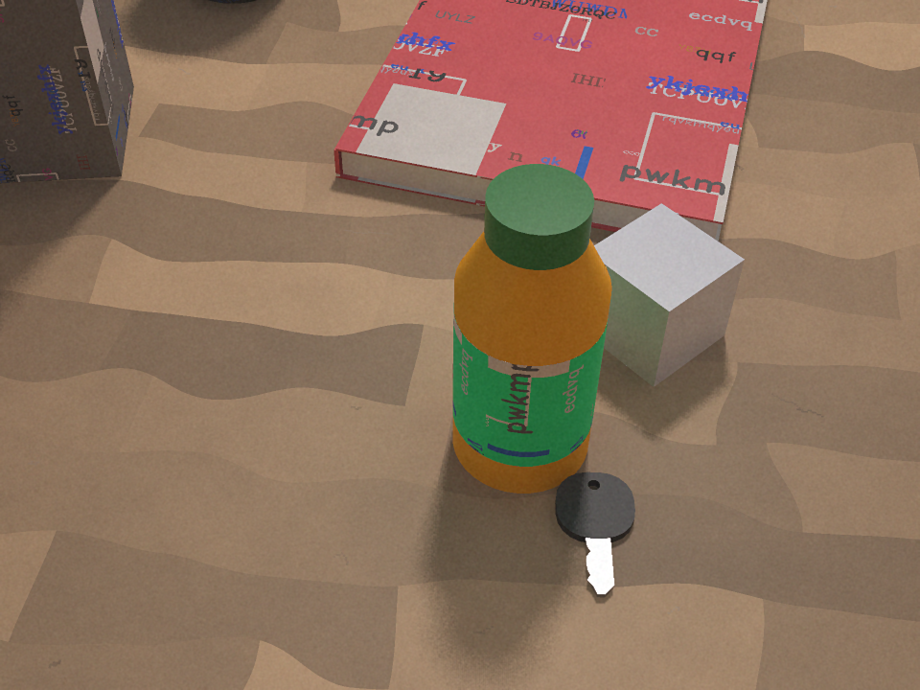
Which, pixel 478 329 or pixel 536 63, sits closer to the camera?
pixel 478 329

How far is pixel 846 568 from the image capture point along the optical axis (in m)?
0.37

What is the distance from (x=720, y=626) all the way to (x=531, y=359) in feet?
0.33

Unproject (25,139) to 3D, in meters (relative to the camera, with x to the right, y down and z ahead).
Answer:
(-0.175, -0.083, 0.472)

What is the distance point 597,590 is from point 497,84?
246 millimetres

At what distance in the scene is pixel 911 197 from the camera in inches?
19.21

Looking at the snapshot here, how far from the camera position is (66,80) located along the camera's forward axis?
0.45 metres

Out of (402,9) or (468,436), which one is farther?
(402,9)

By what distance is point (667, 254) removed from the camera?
40.6 centimetres

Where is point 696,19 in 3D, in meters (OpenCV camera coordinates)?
(0.111, -0.153, 0.549)

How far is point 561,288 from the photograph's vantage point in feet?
1.07

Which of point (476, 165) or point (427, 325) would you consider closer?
point (427, 325)

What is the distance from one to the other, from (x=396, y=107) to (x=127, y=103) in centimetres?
12.0

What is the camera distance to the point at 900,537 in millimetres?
375

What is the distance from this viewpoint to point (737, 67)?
523mm

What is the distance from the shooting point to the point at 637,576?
1.195ft

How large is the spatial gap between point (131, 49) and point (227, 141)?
88mm
